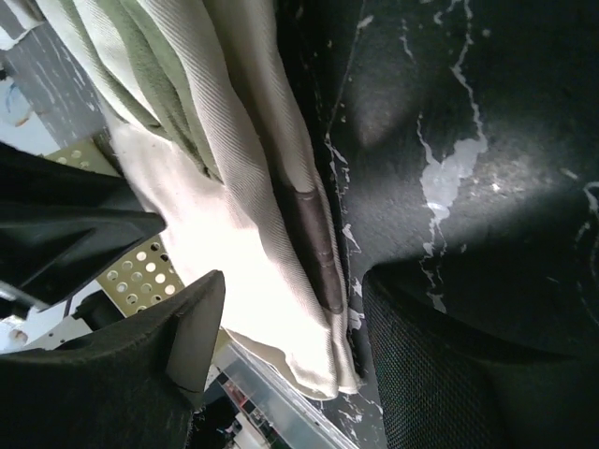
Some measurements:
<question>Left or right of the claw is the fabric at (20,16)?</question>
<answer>Left, judging by the image.</answer>
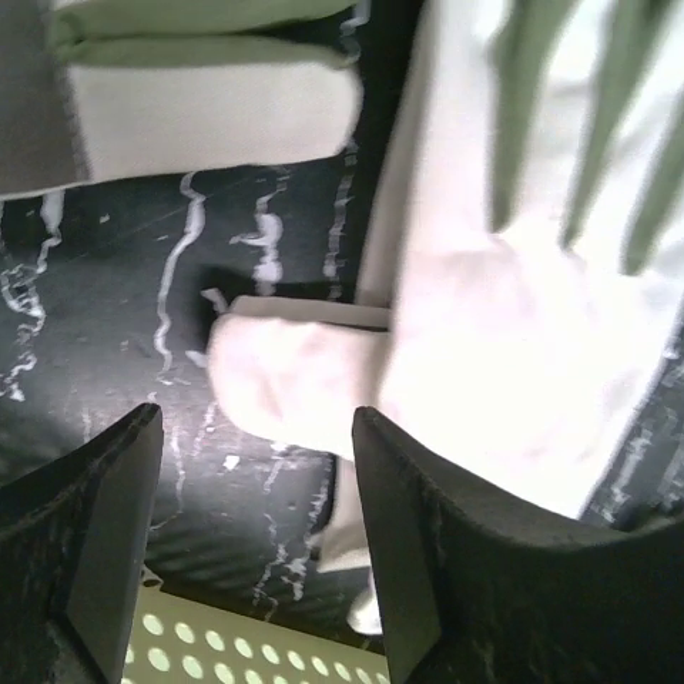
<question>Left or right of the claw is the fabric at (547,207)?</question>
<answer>Right, judging by the image.</answer>
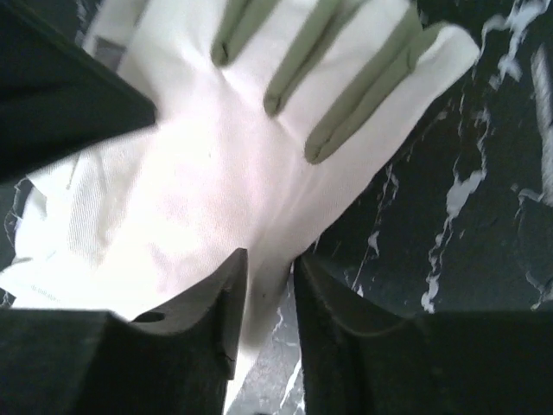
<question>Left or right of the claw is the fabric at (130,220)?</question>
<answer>Left, judging by the image.</answer>
